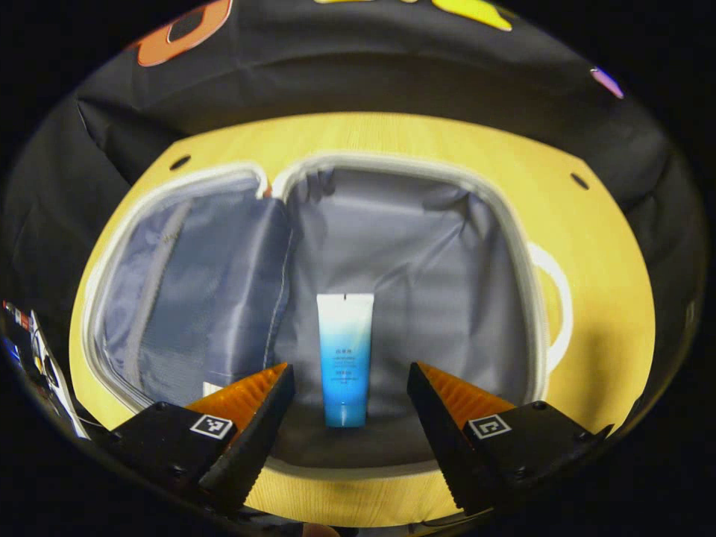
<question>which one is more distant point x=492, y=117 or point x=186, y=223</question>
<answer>point x=492, y=117</answer>
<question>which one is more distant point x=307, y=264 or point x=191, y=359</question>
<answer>point x=307, y=264</answer>
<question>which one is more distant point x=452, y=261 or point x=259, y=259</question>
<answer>point x=452, y=261</answer>
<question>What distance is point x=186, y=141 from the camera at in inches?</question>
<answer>15.9</answer>
